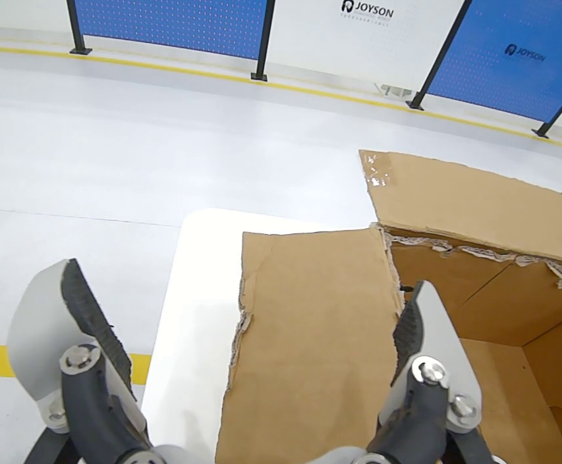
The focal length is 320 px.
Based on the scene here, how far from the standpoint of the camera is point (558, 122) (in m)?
3.22

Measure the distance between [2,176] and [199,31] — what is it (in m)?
1.82

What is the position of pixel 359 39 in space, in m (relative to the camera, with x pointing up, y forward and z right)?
(1.487, 2.618, 0.603)

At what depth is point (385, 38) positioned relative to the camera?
263.4 centimetres

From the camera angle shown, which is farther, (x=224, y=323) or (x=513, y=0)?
(x=513, y=0)

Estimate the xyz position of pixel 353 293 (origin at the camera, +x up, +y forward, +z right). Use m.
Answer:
(-0.048, 0.246, 0.056)

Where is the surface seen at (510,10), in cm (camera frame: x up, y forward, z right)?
(168.3, 254.0, 174.3)

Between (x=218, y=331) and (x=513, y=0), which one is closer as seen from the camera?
(x=218, y=331)

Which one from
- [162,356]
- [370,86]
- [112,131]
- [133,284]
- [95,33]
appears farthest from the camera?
[370,86]

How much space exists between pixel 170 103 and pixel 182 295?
204.2cm

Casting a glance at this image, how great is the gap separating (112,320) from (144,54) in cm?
232.5

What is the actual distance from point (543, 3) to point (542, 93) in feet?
2.61

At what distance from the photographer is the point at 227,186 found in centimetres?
160.2

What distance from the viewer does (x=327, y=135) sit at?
2280mm

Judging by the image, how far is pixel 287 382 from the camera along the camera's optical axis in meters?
0.20

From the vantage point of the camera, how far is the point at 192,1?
2.32 metres

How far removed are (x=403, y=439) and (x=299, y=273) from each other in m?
0.19

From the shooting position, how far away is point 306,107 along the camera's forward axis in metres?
2.54

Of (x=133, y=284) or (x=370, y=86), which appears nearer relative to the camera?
(x=133, y=284)

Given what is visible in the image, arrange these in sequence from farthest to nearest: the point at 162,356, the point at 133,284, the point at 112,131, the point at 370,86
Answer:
the point at 370,86, the point at 112,131, the point at 133,284, the point at 162,356

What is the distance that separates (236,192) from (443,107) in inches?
95.82

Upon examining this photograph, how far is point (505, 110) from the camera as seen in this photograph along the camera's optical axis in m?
3.11

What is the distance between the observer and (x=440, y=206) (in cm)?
32.6
